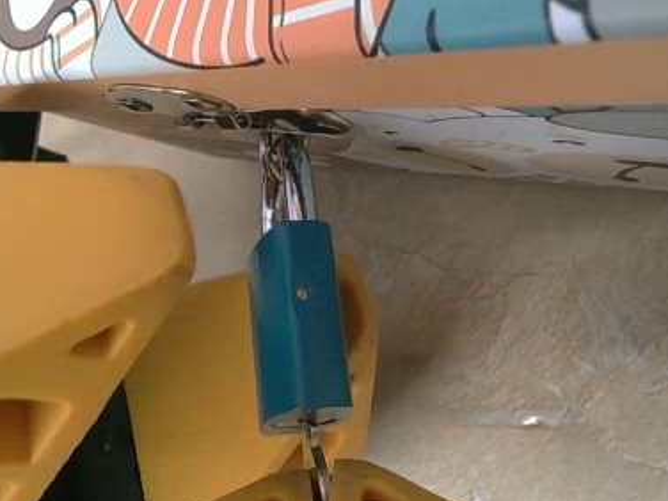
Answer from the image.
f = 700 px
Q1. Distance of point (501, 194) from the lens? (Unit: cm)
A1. 13.8 centimetres, roughly.

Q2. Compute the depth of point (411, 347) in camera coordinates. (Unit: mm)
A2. Around 153 millimetres.

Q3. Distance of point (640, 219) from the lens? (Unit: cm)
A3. It's about 11.9 centimetres away.

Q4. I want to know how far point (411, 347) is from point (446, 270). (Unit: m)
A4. Somewhere around 0.019 metres.

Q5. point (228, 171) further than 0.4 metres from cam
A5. No.

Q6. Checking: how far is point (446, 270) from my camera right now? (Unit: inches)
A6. The depth is 5.8 inches.

